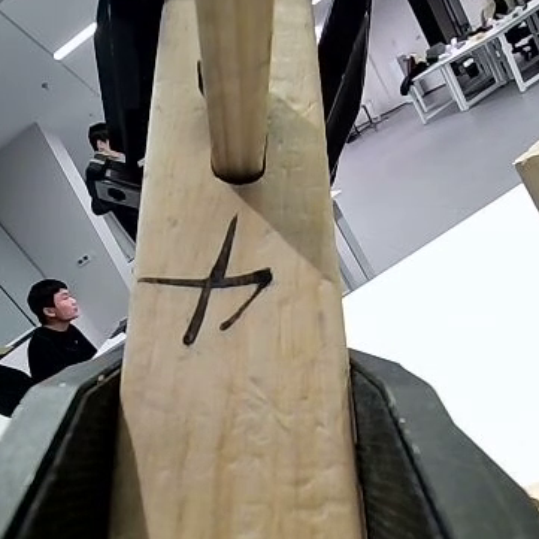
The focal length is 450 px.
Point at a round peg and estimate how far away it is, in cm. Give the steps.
Position in the image: (233, 63)
Edges: (200, 70), (269, 70)
Apparent size = 269 − 200 = 69 px
True size ≈ 1.2 cm
Depth = focal length × true size ÷ apparent size = 450 × 1.2 ÷ 69 = 7.8 cm
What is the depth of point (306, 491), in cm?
7.3
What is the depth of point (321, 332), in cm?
8.5
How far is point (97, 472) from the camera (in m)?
0.073
